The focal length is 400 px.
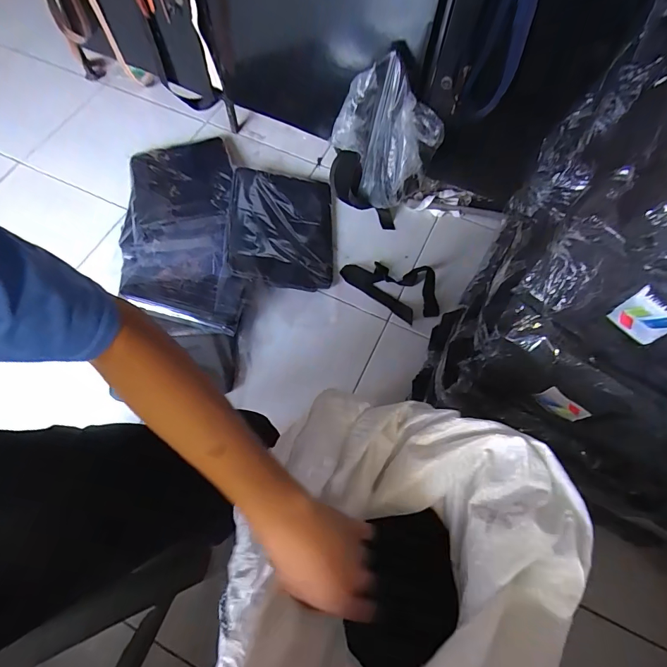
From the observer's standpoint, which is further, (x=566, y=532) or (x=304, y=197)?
(x=304, y=197)

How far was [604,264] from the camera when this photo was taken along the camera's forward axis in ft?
1.37

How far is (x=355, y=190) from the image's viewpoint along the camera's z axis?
1.04 metres

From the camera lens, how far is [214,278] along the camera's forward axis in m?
0.96

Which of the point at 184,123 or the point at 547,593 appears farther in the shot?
the point at 184,123

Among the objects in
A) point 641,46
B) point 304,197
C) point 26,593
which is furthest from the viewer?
point 304,197

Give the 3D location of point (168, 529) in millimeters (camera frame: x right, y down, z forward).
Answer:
(-167, 199, 401)

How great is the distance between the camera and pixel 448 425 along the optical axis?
1.442ft

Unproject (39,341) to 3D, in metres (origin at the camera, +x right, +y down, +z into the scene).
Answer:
(-0.194, 0.005, 0.261)

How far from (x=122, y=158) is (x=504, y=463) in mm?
1744

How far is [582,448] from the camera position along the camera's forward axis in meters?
0.60

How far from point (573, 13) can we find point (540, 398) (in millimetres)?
598

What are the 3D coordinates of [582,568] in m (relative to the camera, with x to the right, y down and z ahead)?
(0.218, 0.206, 0.347)

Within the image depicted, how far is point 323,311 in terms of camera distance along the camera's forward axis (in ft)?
3.35

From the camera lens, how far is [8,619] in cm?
34.2

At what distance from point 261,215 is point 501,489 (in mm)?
880

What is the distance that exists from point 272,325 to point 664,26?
817 mm

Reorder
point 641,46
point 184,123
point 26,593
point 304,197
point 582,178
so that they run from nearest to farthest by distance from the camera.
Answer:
point 26,593 < point 641,46 < point 582,178 < point 304,197 < point 184,123

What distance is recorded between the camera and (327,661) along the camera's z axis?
385 millimetres

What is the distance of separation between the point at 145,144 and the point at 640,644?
6.496 ft

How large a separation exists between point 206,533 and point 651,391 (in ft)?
1.72

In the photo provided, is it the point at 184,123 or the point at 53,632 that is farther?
the point at 184,123

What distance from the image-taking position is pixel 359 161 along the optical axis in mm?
958
